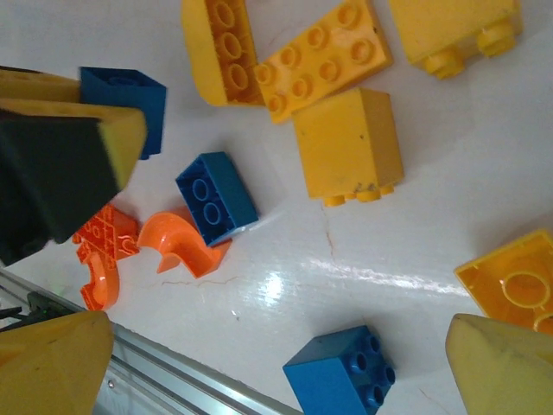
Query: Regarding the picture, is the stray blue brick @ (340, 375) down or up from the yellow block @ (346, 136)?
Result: Down.
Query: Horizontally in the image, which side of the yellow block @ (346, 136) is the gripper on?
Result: Left.
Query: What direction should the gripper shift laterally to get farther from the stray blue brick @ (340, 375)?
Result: Left.
